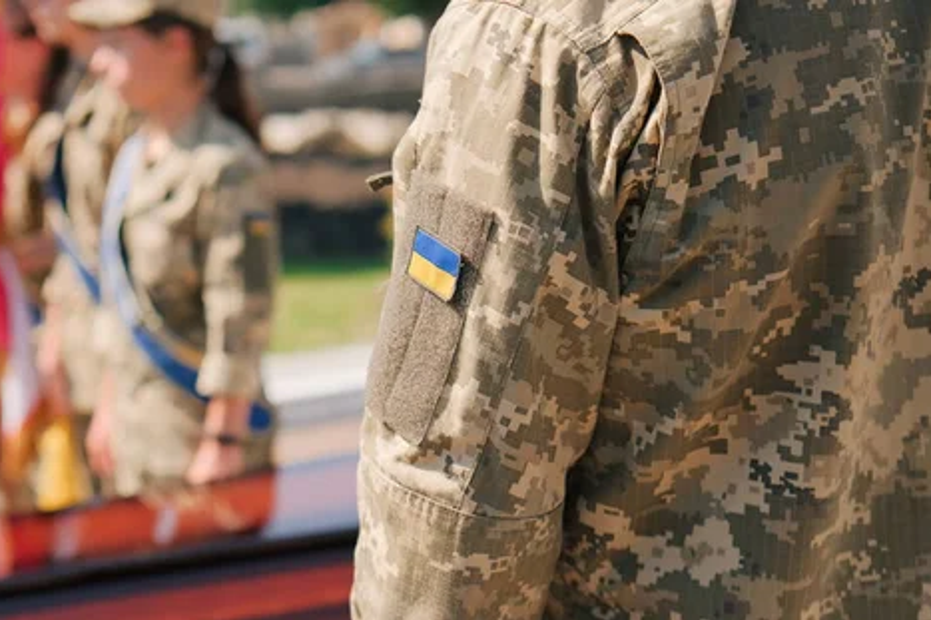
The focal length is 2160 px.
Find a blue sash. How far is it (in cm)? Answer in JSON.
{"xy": [146, 313], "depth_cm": 456.3}
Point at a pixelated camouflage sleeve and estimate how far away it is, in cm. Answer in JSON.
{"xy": [238, 280], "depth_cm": 436.5}
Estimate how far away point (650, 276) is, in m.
2.571
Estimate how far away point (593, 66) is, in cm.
253.9
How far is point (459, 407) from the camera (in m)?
2.607
